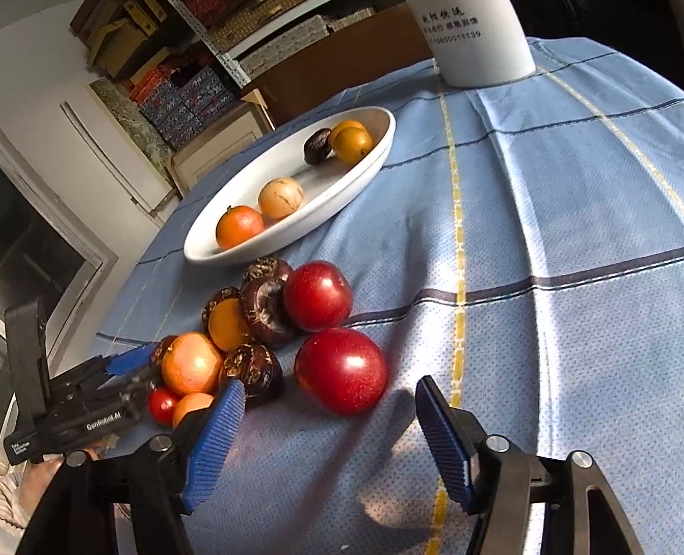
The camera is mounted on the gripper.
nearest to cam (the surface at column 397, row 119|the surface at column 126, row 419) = surface at column 126, row 419
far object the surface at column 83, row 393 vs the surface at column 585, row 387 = surface at column 83, row 393
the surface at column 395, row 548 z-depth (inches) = 3.3
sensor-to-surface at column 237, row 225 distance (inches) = 10.0
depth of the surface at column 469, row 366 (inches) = 4.9
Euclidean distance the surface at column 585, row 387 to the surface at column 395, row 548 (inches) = 3.7
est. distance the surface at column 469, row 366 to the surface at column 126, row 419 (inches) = 8.1
